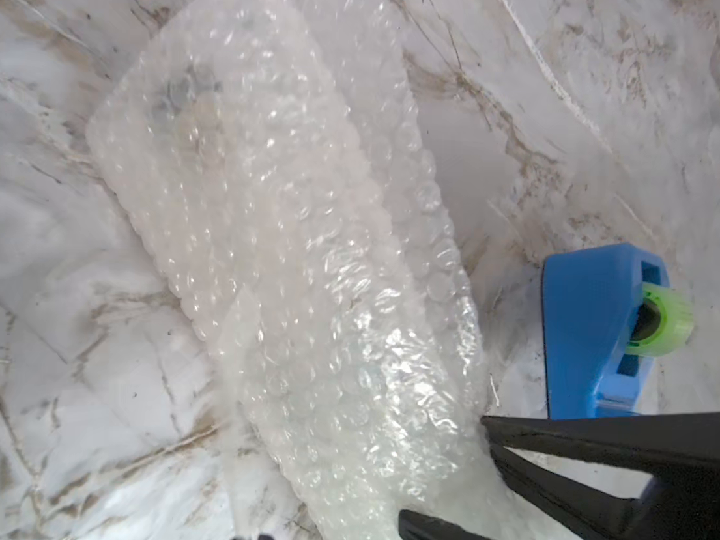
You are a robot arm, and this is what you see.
* **shallower of the point at 561,412 and the point at 377,486:** The point at 377,486
* **the point at 234,84 observed depth:** 0.160 meters
* **measured depth of the point at 544,67:** 0.413 meters
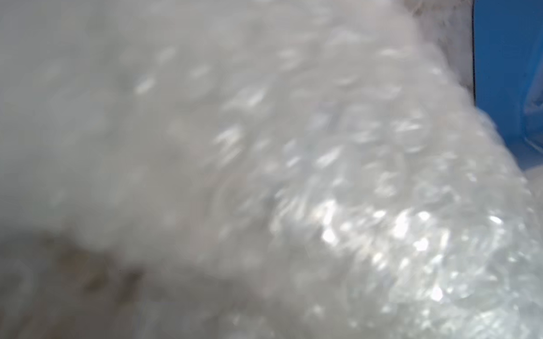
* **shallower of the point at 60,285 and the point at 451,50:** The point at 60,285
* **the point at 74,239 observed depth:** 0.089 meters
* **measured depth of the point at 511,0:** 0.180 meters
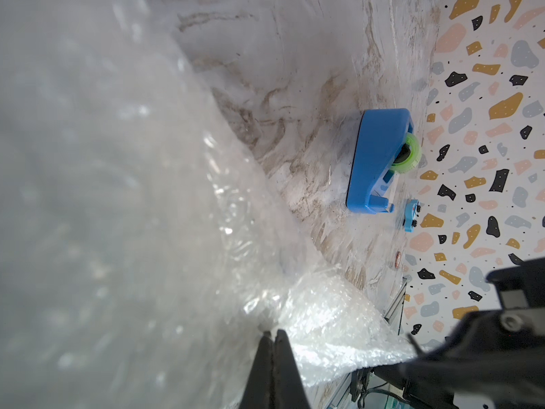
* **shallower of the point at 481,279 and the point at 502,283:** The point at 502,283
* **the point at 346,101 observed depth:** 0.255 meters
* **measured depth of the point at 267,140:** 0.169 meters
